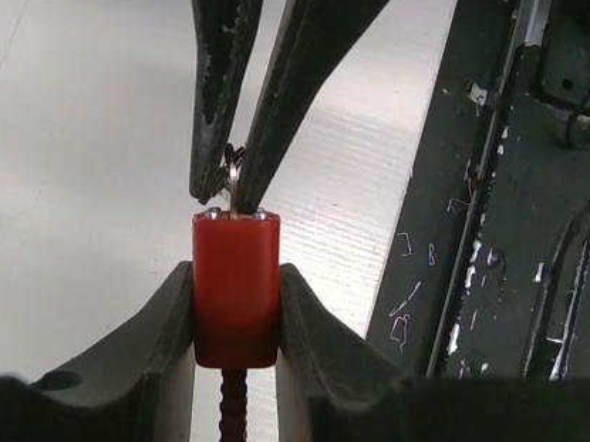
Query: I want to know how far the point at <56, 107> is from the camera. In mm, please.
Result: 296 mm.
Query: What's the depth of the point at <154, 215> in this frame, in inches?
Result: 11.6 in.
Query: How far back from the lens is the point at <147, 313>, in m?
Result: 0.104 m.
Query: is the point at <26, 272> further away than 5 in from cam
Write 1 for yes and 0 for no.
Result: 1
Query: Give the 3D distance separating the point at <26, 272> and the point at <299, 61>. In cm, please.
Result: 24.5 cm.
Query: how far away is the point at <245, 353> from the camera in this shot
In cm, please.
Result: 11.2 cm.
